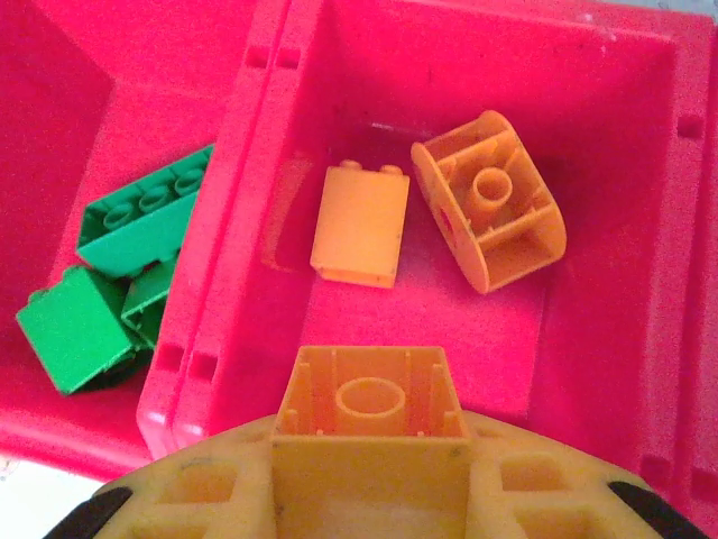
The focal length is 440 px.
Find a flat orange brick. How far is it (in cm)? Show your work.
Position in the image: (360, 225)
Edge pixels: (317, 216), (403, 229)
Size in pixels = √((403 − 317)² + (229 − 216)²) = 87 px
Real size ≈ 3.2 cm
Depth = focal length × real size ÷ size in pixels = 440 × 3.2 ÷ 87 = 16.2 cm
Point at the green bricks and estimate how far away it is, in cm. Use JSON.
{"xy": [107, 265], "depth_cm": 17.1}
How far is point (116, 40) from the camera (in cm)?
18.1
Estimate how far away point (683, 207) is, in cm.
11.1
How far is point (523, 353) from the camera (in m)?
0.180
